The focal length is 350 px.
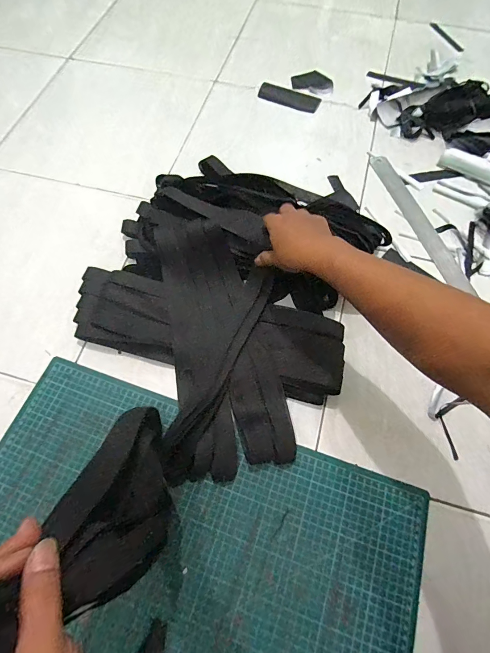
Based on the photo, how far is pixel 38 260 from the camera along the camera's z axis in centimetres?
64.9

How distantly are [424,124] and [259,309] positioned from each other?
23.24 inches

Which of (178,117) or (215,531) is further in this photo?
(178,117)

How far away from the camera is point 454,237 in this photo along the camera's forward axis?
0.645 meters

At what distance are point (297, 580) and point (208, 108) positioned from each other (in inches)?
35.53

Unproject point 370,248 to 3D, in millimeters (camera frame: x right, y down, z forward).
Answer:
(206, -128, 566)

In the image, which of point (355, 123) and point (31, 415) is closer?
point (31, 415)

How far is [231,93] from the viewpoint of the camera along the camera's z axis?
815 mm

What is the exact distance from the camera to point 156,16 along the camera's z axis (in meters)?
0.958

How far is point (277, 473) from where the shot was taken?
48.8cm

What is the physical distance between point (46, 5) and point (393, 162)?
1268 mm

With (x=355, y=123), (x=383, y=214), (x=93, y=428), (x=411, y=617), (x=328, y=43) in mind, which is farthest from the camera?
(x=328, y=43)

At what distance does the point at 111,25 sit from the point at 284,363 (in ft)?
3.500

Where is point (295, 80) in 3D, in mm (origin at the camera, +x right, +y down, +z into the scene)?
(120, -585, 824)

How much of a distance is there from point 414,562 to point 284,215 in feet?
1.589

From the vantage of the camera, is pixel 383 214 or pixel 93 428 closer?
pixel 93 428

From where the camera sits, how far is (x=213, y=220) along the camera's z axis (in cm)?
56.7

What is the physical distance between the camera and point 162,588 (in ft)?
1.424

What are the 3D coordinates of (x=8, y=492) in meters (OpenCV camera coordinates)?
(-0.329, 0.232, 0.482)

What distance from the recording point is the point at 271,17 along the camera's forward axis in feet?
3.074

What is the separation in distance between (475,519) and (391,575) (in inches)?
5.48

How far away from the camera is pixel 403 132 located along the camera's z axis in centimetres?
75.7

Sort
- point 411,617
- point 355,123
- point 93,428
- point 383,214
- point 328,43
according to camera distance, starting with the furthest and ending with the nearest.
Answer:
point 328,43, point 355,123, point 383,214, point 93,428, point 411,617
